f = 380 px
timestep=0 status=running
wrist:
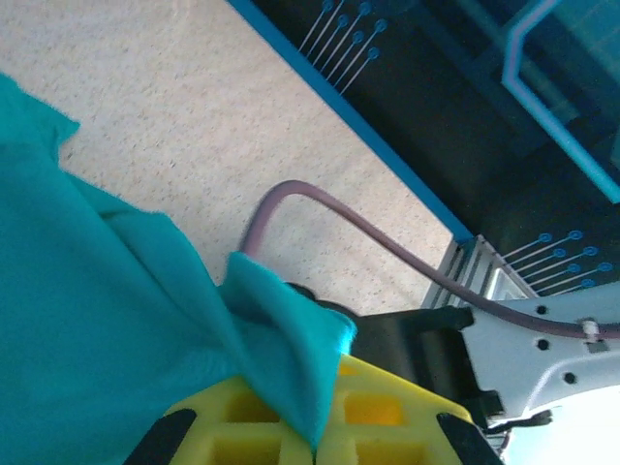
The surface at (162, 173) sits 420 mm from the camera.
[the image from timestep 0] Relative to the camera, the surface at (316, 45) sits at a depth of 665 mm.
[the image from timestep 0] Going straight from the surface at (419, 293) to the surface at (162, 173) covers 378 mm.
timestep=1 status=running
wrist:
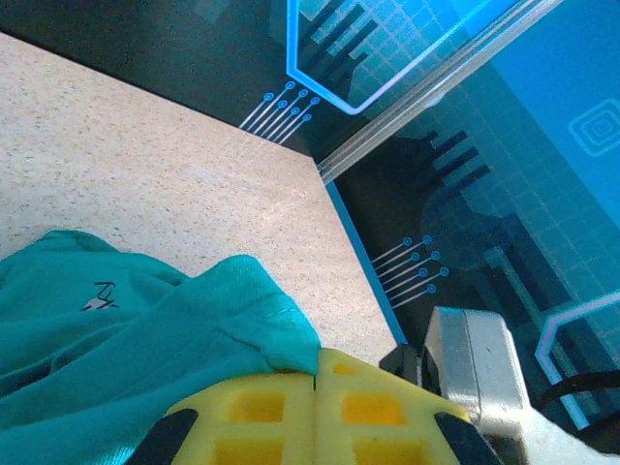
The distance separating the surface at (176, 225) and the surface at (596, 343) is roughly 652 mm.
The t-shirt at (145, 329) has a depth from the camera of 101 mm.
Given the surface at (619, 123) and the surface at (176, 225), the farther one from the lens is the surface at (619, 123).
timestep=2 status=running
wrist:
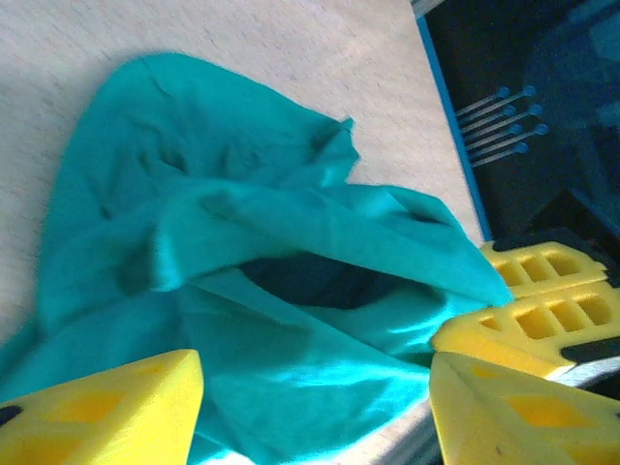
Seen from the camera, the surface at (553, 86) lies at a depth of 640 mm.
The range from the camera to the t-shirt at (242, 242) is 126 mm.
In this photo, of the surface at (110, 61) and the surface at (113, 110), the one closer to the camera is the surface at (113, 110).
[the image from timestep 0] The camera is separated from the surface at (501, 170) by 613 mm.
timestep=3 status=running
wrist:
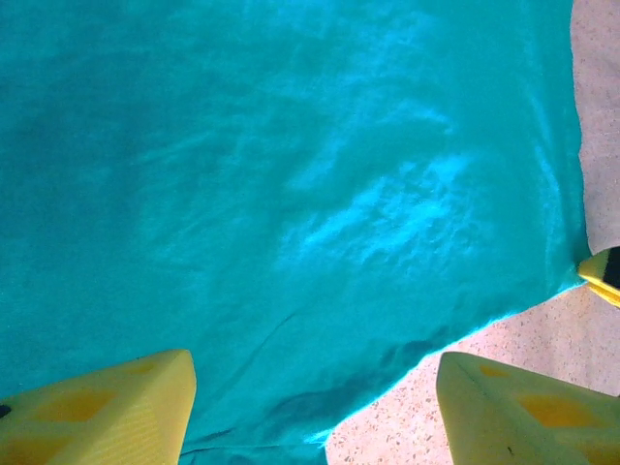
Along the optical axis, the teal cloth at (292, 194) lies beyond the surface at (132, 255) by 43 mm.
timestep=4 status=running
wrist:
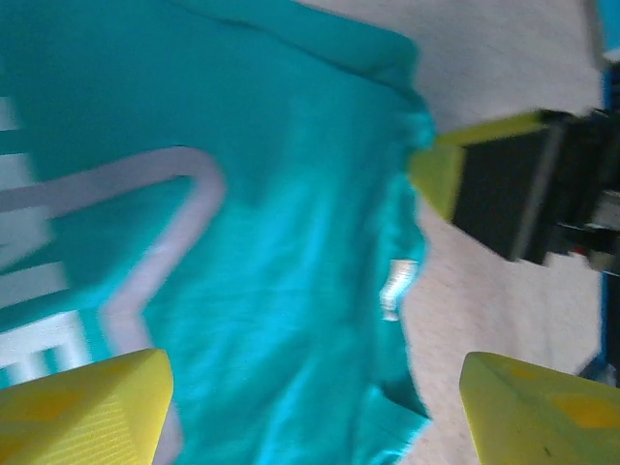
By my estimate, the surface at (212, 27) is 165 mm from the camera.
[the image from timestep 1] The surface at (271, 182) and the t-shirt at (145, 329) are 605 mm apart.
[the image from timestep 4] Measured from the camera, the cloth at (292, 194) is 179 mm away.
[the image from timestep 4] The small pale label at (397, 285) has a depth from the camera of 226 mm.
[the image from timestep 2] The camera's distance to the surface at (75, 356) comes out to 184 mm.
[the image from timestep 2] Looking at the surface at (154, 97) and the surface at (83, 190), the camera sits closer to the surface at (83, 190).
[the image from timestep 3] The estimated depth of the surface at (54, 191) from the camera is 138 mm.
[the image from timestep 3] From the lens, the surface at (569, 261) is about 385 mm away.
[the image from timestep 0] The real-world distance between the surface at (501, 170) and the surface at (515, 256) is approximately 167 mm.
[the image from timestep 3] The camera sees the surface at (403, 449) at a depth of 252 mm.
